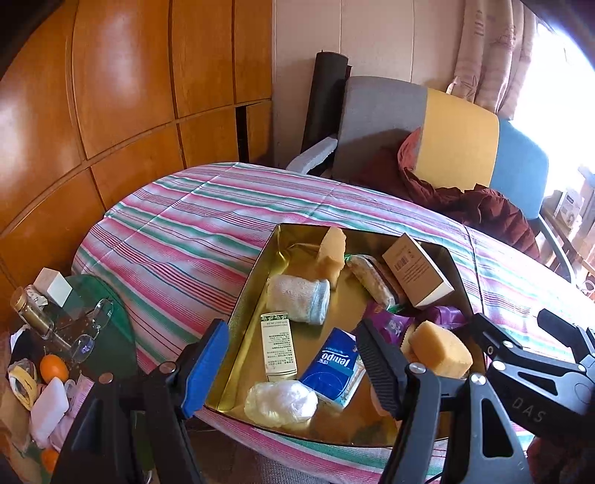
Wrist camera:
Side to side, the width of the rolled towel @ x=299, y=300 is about 7.1cm.
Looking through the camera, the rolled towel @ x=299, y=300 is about 24.9cm away.
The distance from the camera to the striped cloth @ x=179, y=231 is 41.4cm.
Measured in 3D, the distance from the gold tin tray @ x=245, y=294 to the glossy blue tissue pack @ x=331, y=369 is 12.4cm.
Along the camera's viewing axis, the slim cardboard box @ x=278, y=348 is 21.4cm out.
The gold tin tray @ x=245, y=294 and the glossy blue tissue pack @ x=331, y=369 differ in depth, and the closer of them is the glossy blue tissue pack.
